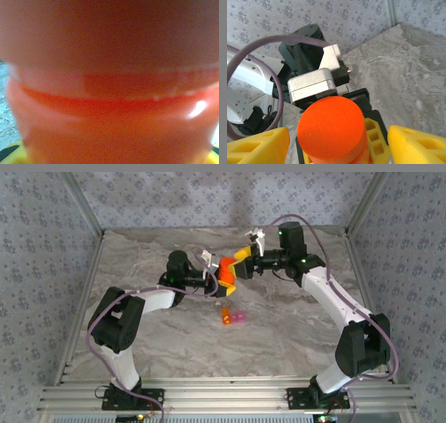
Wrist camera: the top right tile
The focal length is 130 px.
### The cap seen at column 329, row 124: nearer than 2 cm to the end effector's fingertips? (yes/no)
yes

